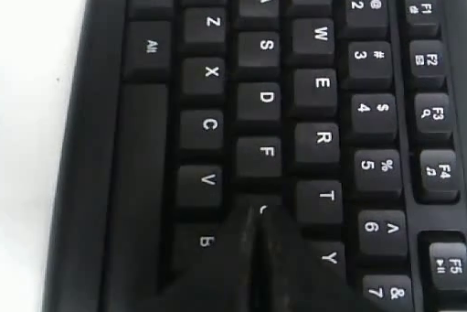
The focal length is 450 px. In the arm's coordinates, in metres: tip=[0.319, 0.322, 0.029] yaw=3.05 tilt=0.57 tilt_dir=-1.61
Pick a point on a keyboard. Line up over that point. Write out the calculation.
Keyboard: pixel (296, 71)
Going straight down, the gripper lands at: (258, 257)
Error right in the image: about 0.012 m
Error up in the image: about 0.062 m
Image right, in the arm's axes = (cos(yaw), sin(yaw)) = (cos(3.05), sin(3.05)) = (-0.996, 0.091)
Image up, in the arm's axes = (-sin(yaw), cos(yaw)) = (-0.091, -0.996)
Move = error right * image right + error up * image up = 0.012 * (-0.996, 0.091) + 0.062 * (-0.091, -0.996) = (-0.018, -0.061) m
New position = tip + move = (0.319, 0.322) + (-0.018, -0.061) = (0.301, 0.261) m
Distance to move = sqrt((-0.018)^2 + (-0.061)^2) = 0.064 m
Lined up already (within 0.02 m)? 0.064 >= 0.02, so no
